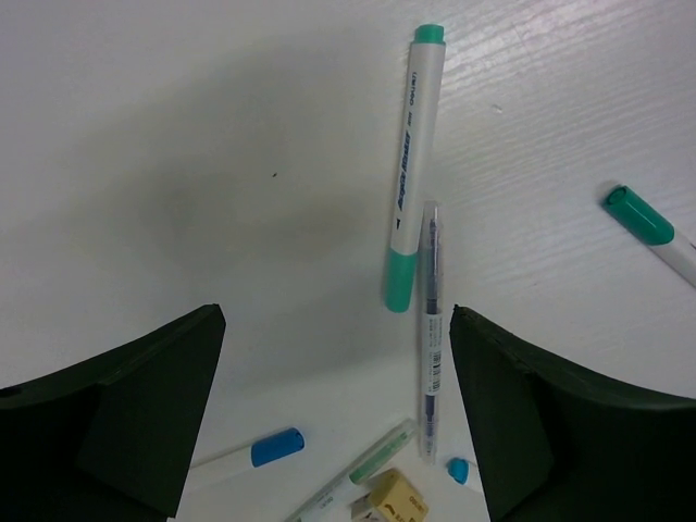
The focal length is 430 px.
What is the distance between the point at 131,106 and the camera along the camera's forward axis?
0.599 feet

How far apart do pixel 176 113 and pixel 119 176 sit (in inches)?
1.65

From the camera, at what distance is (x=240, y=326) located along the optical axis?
0.221m

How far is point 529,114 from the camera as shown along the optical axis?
6.92 inches

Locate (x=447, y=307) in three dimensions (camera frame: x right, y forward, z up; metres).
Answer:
(0.047, 0.211, -0.023)

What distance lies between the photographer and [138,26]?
6.72 inches

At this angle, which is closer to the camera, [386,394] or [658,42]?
[658,42]

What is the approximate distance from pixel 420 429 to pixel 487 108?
0.173 meters

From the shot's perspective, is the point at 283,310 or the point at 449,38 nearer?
the point at 449,38

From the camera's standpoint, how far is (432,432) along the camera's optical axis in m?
0.239

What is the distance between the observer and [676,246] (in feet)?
0.614

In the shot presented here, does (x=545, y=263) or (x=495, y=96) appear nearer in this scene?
(x=495, y=96)

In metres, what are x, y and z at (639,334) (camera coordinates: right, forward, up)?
(0.144, 0.212, -0.037)

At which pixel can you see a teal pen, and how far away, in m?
(409, 174), 0.183 m

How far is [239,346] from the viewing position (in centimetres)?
22.6

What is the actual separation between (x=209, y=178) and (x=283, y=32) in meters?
0.070

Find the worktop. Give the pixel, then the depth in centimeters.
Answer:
[163, 131], 18.6 centimeters

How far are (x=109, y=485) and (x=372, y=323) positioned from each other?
0.486ft

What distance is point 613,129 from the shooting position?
17.6 cm
